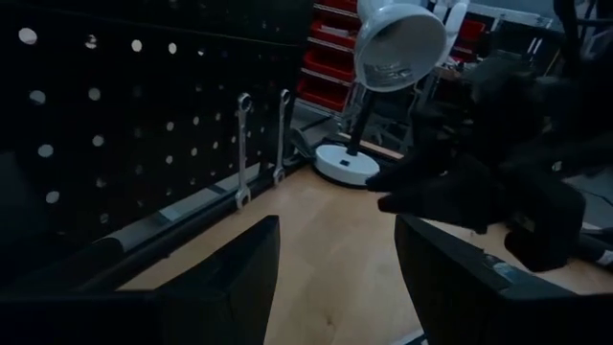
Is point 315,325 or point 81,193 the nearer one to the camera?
point 81,193

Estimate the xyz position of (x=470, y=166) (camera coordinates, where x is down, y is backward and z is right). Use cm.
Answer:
(-0.7, -22.5, 11.8)

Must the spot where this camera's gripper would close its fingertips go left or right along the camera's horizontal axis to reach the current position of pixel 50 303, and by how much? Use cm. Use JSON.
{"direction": "left", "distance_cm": 4.0}

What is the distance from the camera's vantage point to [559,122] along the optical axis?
0.228 m

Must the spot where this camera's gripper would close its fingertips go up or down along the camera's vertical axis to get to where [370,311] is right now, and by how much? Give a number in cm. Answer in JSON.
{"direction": "down", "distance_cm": 11.2}

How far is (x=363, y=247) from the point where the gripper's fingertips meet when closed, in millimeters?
292

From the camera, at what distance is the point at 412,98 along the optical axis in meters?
3.264

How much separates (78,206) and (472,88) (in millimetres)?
304

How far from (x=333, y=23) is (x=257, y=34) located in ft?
11.064

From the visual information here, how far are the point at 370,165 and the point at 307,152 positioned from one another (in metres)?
0.120

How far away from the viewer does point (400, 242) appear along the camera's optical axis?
10.0cm

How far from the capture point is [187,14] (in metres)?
0.243

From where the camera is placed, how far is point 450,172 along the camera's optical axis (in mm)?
239

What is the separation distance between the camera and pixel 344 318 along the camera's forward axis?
0.922 ft

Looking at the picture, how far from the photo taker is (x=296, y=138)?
583 mm

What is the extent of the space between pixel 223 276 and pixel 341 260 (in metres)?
0.307

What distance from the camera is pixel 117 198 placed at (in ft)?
0.796

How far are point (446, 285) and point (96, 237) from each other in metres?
0.256

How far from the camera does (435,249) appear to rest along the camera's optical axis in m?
0.078

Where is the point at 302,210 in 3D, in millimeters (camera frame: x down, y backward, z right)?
(48, -431, -9)

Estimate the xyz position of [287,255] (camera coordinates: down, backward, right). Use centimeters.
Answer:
(8.8, -34.0, -2.3)

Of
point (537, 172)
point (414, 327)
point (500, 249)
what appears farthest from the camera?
point (500, 249)

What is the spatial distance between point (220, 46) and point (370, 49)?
264 mm

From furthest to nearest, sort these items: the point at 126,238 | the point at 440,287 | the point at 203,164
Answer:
the point at 203,164 → the point at 126,238 → the point at 440,287

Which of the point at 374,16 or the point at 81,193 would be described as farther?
the point at 374,16

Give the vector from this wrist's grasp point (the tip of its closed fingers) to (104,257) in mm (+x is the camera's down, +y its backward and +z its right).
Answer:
(18, -30, -103)

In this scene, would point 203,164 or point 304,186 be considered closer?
point 203,164
